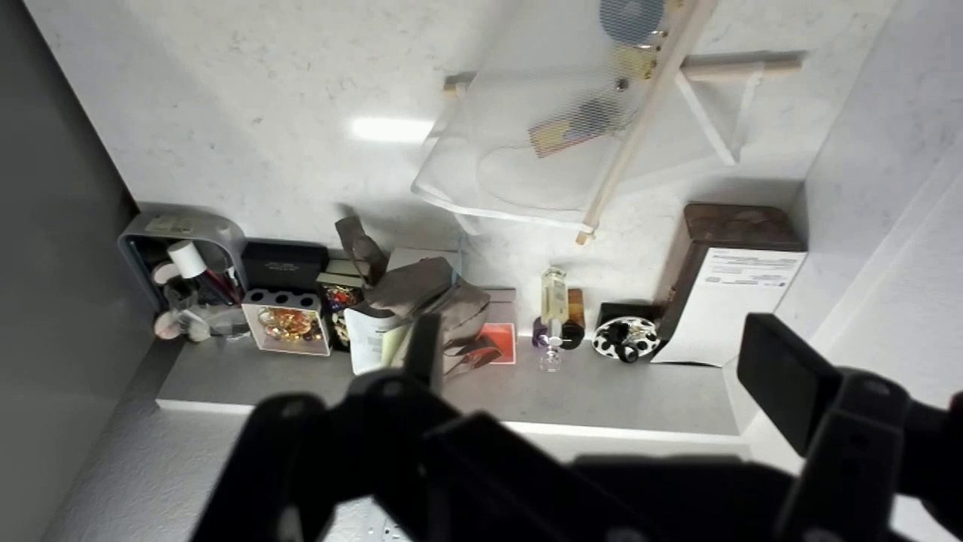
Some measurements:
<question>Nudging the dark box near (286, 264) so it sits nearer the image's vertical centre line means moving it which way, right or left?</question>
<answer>Right</answer>
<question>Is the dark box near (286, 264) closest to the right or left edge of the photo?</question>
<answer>Left</answer>
